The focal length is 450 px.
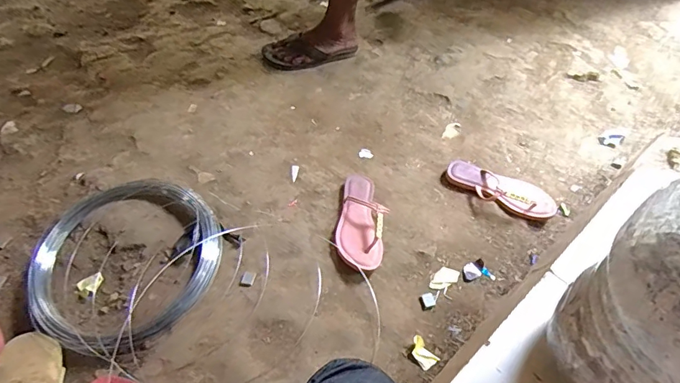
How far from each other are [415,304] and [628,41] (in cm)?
106.8

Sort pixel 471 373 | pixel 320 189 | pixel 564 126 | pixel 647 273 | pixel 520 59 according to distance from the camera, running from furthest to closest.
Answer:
1. pixel 520 59
2. pixel 564 126
3. pixel 320 189
4. pixel 471 373
5. pixel 647 273

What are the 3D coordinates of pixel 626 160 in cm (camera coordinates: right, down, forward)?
(66.1, -7.3, 103.0)

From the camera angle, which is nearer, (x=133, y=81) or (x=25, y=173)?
(x=25, y=173)

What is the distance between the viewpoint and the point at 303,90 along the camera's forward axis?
3.681ft

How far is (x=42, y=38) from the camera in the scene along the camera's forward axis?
4.038ft

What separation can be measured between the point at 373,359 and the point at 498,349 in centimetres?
19.6

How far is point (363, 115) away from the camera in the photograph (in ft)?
3.56

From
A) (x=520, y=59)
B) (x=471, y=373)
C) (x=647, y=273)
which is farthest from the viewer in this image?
(x=520, y=59)

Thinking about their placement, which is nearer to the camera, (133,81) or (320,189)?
(320,189)

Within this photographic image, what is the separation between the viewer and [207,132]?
3.337 ft

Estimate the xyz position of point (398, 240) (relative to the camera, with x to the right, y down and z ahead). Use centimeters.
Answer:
(11.3, 9.5, 86.1)

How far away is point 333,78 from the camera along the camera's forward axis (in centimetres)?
114.9

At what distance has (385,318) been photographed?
772mm

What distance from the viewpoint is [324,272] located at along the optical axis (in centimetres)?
81.7

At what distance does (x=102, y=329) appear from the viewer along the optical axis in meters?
0.80

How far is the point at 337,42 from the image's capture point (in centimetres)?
112.6

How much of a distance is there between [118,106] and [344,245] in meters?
0.66

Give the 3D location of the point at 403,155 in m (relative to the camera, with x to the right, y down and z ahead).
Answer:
(0.144, -0.083, 1.015)

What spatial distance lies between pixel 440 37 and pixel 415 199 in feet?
1.83

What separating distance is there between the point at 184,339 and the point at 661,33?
4.981 ft

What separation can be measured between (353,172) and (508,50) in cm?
60.0

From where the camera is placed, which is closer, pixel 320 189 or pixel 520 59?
pixel 320 189
